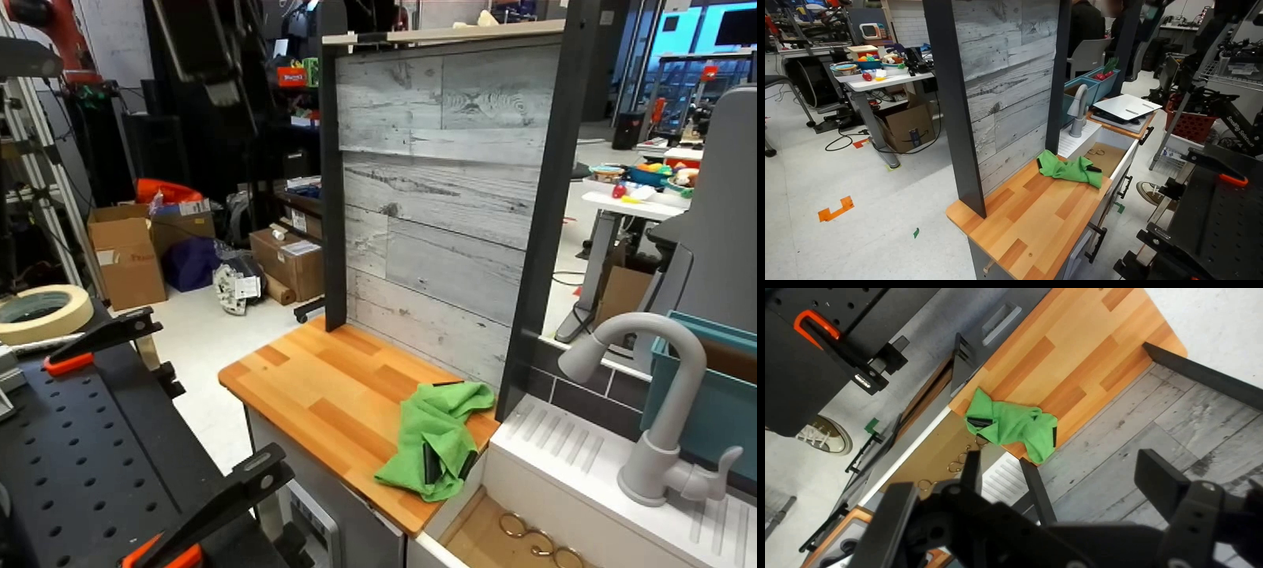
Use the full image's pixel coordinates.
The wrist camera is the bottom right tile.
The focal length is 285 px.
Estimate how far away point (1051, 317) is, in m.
0.474
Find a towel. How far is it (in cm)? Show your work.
Position in the image: (1014, 421)
Opposite edges: (970, 404), (1055, 444)
Apparent size = sqrt((1055 - 970)^2 + (444 - 404)^2) = 94 px
Actual size ≈ 18.9 cm
Distance from the camera = focal length * actual size / apparent size = 285 * 18.9 / 94 = 57.3 cm
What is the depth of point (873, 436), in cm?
98.3
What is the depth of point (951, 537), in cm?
11.5
